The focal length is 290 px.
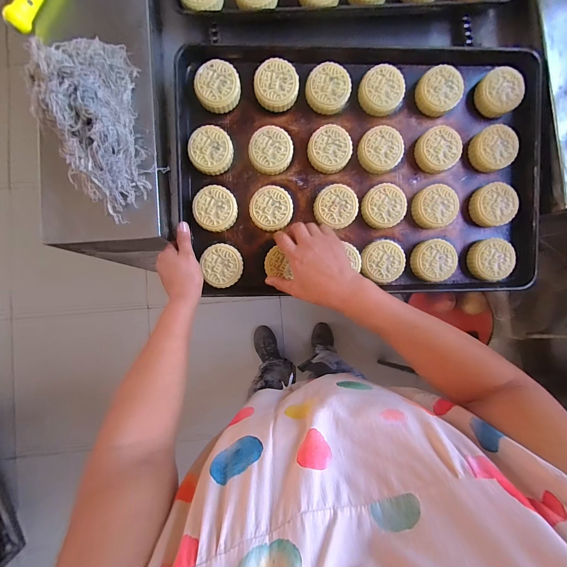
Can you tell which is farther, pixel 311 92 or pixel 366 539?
pixel 311 92

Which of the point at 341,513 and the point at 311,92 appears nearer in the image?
the point at 341,513

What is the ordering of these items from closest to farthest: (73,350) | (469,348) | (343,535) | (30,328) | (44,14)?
(343,535), (469,348), (44,14), (30,328), (73,350)

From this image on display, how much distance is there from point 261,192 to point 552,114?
496 mm

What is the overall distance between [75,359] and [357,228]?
1689 mm

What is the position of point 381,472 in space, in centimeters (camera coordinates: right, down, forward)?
(7.9, 15.1, 23.0)

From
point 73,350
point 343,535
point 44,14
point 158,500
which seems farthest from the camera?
point 73,350

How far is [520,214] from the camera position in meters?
0.503

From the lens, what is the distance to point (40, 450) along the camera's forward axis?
1.360 metres

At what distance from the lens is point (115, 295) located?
1671 mm

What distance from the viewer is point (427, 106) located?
0.479 meters

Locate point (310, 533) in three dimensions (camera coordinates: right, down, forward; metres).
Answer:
(0.018, 0.161, 0.185)

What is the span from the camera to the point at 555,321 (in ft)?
2.978

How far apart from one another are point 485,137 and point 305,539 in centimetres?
59.5

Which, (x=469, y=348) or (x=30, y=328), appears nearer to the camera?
(x=469, y=348)

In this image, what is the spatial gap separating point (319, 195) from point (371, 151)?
11.1 cm

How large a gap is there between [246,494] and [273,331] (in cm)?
114.7

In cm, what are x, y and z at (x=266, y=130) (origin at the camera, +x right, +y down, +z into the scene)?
(-2.8, -24.7, 46.5)

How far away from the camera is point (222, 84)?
457 mm

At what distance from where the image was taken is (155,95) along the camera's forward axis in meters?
0.468

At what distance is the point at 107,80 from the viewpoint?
1.328 ft

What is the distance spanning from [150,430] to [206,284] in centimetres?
22.9

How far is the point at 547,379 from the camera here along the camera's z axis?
112.8 cm
